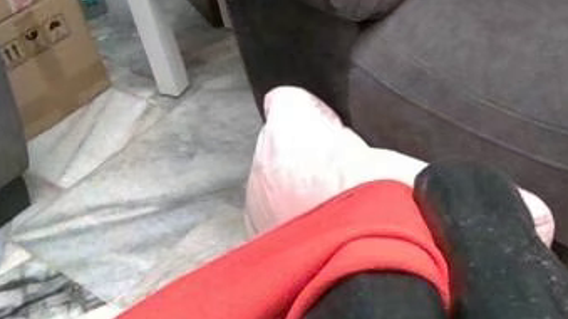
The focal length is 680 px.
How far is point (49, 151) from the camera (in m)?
1.323
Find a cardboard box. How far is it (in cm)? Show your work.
Location: (47, 47)
Edges: (28, 9), (70, 112)
Size in the image = √((70 - 28)² + (112 - 9)²) = 111 px
True size ≈ 21.2 cm
Depth = focal length · true size / size in the image = 680 · 21.2 / 111 = 129.9 cm
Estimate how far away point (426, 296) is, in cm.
6.5
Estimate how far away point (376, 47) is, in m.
0.778
